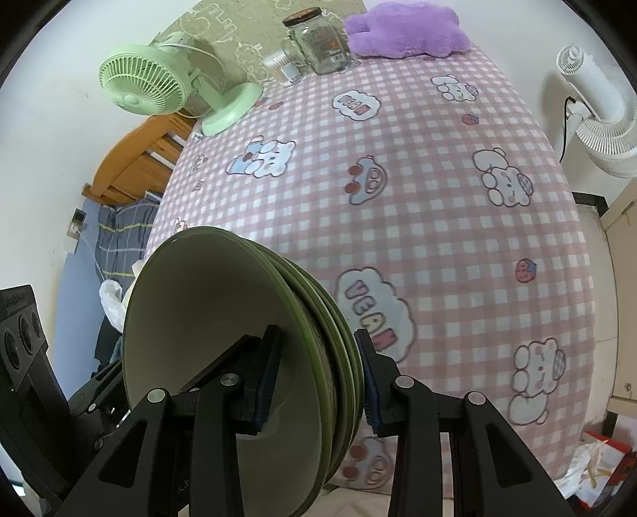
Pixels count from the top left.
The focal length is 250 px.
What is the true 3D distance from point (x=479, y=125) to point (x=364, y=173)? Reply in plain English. The distance from point (x=479, y=125) to point (x=364, y=173) is 17.1 cm.
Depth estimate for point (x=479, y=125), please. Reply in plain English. The estimated depth of point (x=479, y=125) from the camera is 21.5 cm.
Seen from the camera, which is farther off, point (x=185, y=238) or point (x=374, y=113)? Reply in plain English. In terms of distance to the camera, between point (x=185, y=238) and point (x=374, y=113) the larger belongs to point (x=374, y=113).
